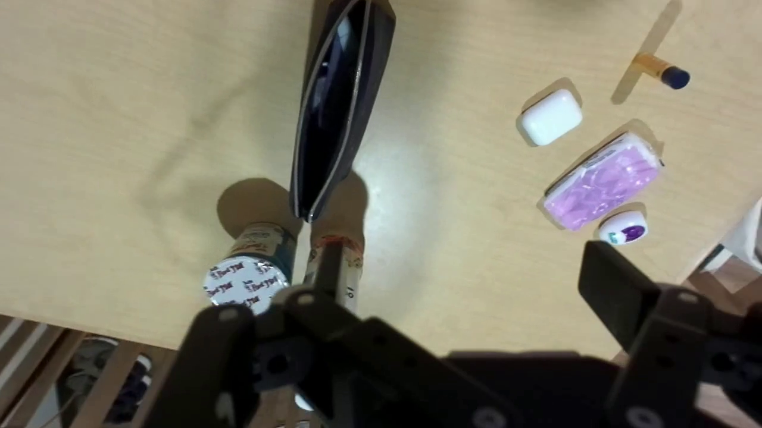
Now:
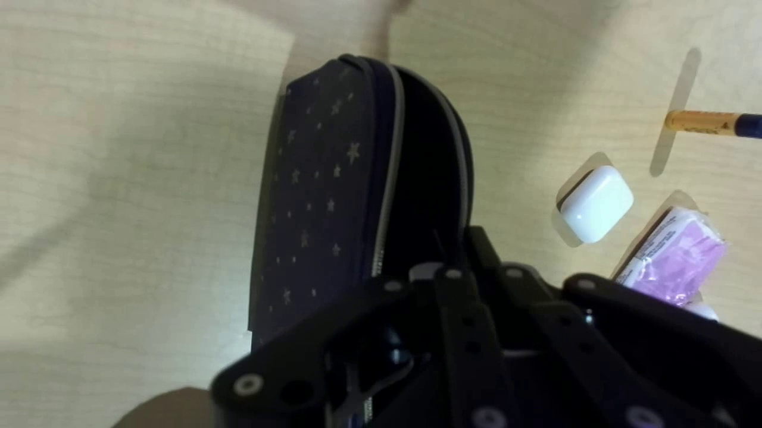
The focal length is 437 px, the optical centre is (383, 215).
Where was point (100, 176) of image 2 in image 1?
[225, 48]
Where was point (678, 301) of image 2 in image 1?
[609, 204]
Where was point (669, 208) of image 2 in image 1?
[624, 132]
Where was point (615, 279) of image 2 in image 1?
[562, 178]
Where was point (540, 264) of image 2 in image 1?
[501, 154]
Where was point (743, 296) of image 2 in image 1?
[688, 217]
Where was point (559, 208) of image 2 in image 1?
[521, 115]
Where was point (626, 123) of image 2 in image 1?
[594, 58]
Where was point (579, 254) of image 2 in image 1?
[536, 153]
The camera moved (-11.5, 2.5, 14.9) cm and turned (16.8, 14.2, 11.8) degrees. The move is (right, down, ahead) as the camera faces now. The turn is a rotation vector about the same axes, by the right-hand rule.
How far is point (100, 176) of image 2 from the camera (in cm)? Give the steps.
In image 1: (225, 48)
Lens distortion: small
Corrected for the turn = (225, 48) rotated by (-16.8, -14.2, -11.8) degrees = (80, 220)
Parallax in y = 220 - 176 = 44 px
Pixels from centre = 220 - 215 = 5 px
Depth = (focal length · move down - pixels from centre · move ahead) / parallax = (437 · 2.5 - 5 · 14.9) / 44 = (1092.5 - 74.5) / 44 = 1018 / 44 = 23.1 cm
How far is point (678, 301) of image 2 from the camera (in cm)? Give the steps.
In image 1: (609, 204)
Lens distortion: small
Corrected for the turn = (609, 204) rotated by (-16.8, -14.2, -11.8) degrees = (495, 297)
Parallax in x = 495 - 678 = -183 px
Pixels from centre = 495 - 383 = 112 px
Depth = (focal length · move right - pixels from centre · move ahead) / parallax = (437 · (-11.5) - 112 · 14.9) / (-183) = (-5025.5 - 1668.8) / (-183) = -6694.3 / (-183) = 36.6 cm
